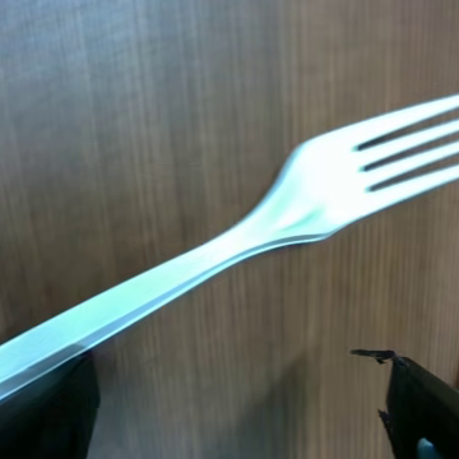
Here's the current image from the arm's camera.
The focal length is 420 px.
Find the offset of the white fork from the fingertip point, expressed in the gripper frame. Answer in inches.
Right by 0.9 in, then up by 1.2 in, then forward by 1.5 in
